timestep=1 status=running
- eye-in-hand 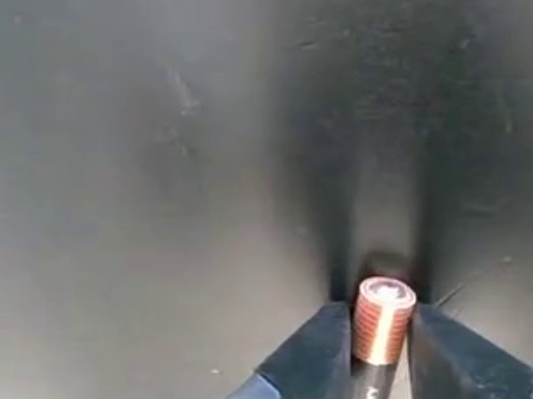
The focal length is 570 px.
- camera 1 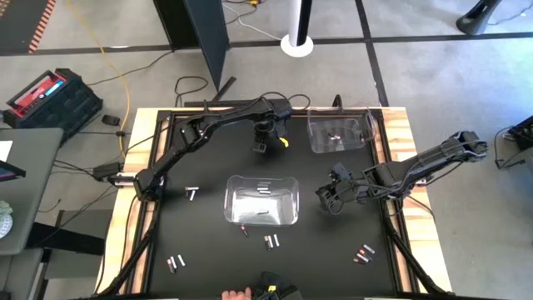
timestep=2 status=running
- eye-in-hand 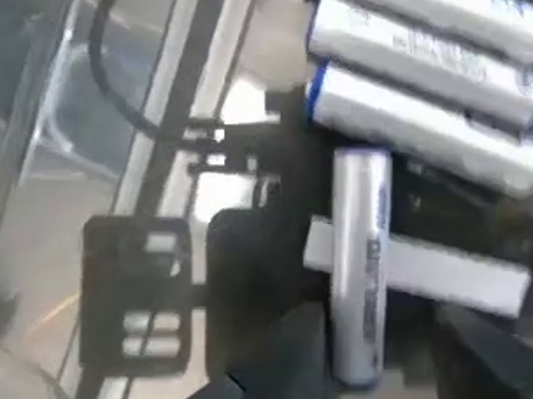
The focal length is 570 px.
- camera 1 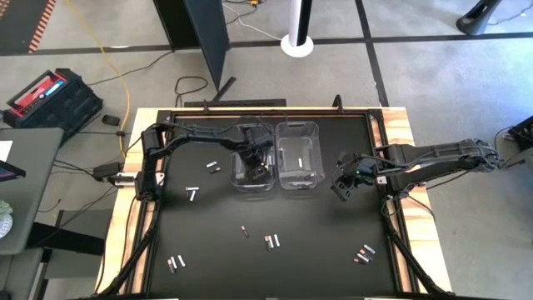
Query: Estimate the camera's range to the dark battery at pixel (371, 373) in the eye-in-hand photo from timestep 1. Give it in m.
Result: 0.107
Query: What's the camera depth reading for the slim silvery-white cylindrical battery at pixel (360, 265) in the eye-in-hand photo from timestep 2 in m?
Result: 0.098
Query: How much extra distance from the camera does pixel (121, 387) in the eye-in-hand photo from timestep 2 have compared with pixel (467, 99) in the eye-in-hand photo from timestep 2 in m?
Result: 0.021
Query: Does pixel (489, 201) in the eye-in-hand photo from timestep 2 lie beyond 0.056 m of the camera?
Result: yes
